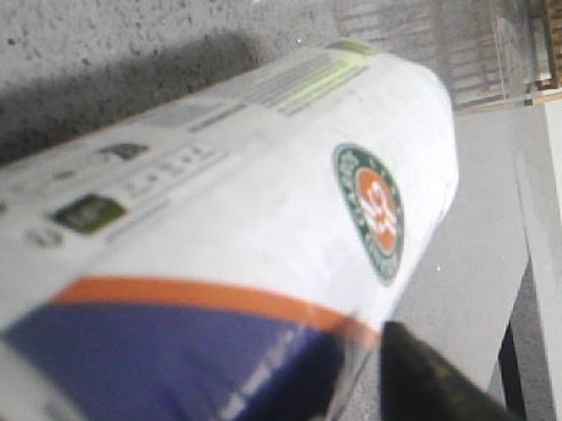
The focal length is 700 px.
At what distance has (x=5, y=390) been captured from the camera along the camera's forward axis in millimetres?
71

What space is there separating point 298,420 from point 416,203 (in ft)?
0.256

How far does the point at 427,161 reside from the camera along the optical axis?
0.181 meters

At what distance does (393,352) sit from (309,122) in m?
0.053

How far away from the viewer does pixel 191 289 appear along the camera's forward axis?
92 mm

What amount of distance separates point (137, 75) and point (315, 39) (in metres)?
0.144

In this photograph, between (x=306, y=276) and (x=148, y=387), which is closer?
(x=148, y=387)

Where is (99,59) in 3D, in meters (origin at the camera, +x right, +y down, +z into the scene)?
(-0.048, -0.040, 0.186)

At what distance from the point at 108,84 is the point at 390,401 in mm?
119

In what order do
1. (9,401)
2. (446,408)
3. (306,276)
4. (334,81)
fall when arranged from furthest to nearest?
(334,81), (306,276), (446,408), (9,401)

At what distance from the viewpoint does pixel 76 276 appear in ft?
0.280

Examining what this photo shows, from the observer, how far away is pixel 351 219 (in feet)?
0.428

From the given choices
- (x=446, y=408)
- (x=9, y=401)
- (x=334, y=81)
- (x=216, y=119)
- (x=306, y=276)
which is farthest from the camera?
(x=334, y=81)

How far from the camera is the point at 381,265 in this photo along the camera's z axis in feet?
0.456

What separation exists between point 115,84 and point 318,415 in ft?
0.385

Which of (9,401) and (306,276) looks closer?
(9,401)

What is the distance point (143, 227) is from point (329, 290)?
1.37 inches

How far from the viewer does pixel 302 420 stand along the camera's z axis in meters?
0.102

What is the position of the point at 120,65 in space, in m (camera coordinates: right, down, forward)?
(-0.044, -0.040, 0.193)

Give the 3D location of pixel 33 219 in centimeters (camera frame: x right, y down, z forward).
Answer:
(-3.3, 0.1, 9.5)

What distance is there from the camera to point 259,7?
0.909ft

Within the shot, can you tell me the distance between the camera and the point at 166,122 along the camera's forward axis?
133 millimetres
